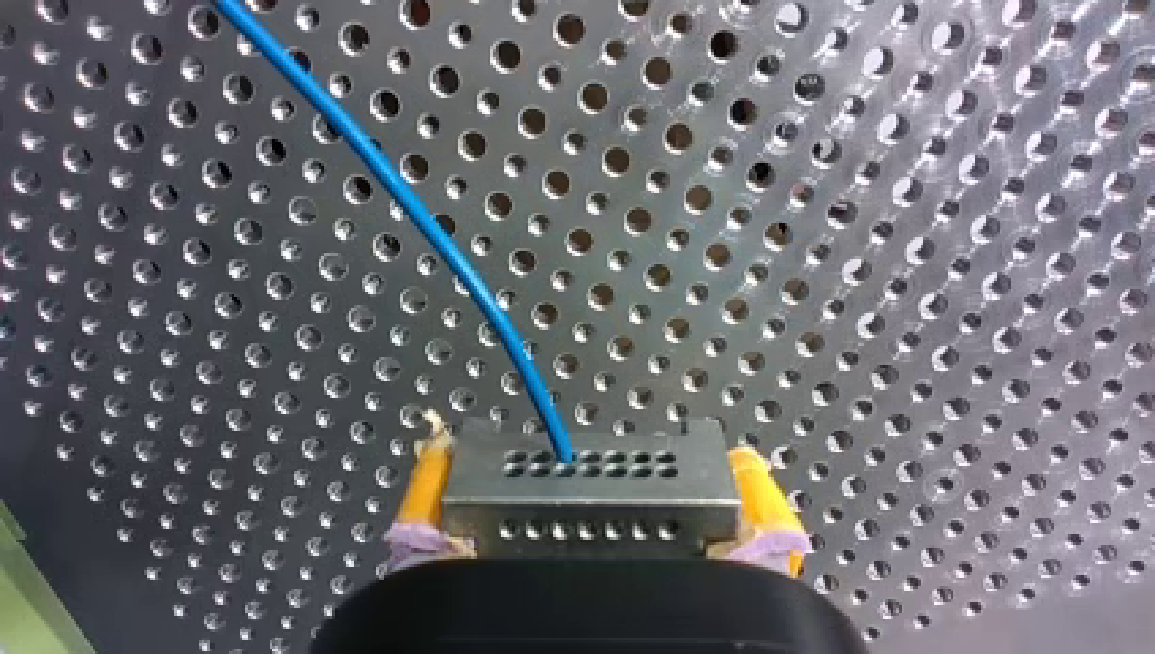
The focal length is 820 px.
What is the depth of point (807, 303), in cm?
27.0
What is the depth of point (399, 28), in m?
0.241
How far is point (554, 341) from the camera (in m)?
0.280
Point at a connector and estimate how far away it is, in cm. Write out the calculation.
Pixel: (587, 508)
Edges: (445, 489), (734, 489)
Size in the image = 734 − 445 = 289 px
Physical size ≈ 4.0 cm
Depth = focal length × physical size / size in the image = 820 × 4.0 / 289 = 11.3 cm
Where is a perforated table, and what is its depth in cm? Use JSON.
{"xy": [886, 273], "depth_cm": 26.4}
